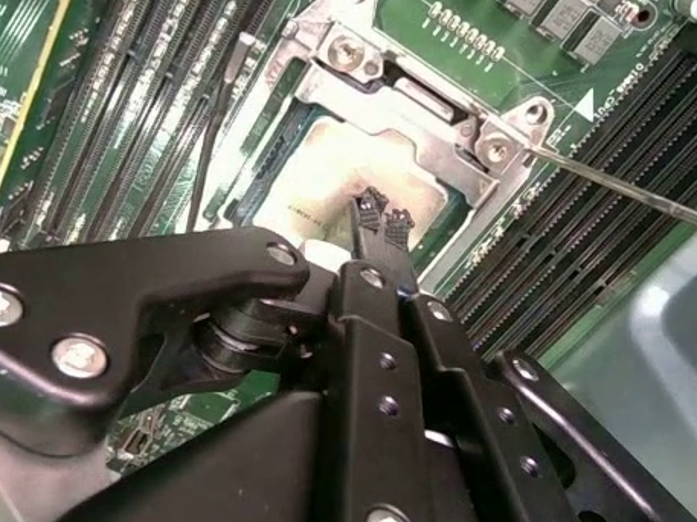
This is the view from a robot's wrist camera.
Depth reading at the thin steel lever at pixel (x=645, y=194)?
1. 0.197 meters
2. 0.120 meters

2.

Would you say point (x=205, y=267) is behind point (x=249, y=481), depth-wise, from the camera's view?
1. Yes
2. No

1.

What's the distance from my viewpoint to point (x=511, y=188)?
1. 0.769 meters
2. 0.167 meters
3. 1.649 meters
4. 0.359 meters

2.

In the actual world, the thin steel lever at pixel (x=645, y=194) is how far from the cpu cover at pixel (x=409, y=80)?
1. 0.037 meters
2. 0.062 meters
3. 0.022 meters

2.

Give me the range from the camera to the cpu cover at pixel (x=409, y=80).
1. 0.554 meters
2. 1.059 meters
3. 0.290 meters
4. 0.152 meters

4.

Estimate how far from the lens point (x=365, y=205) is.
1. 0.035 meters
2. 0.017 meters
3. 0.158 meters
4. 0.075 meters

3.

Let me know the depth of point (x=66, y=200).
1. 0.374 meters
2. 0.165 meters
3. 0.109 meters
4. 0.248 meters

2.

What depth would a depth sensor at the camera report for point (x=336, y=148)?
1. 0.336 meters
2. 0.724 meters
3. 0.156 meters

3.

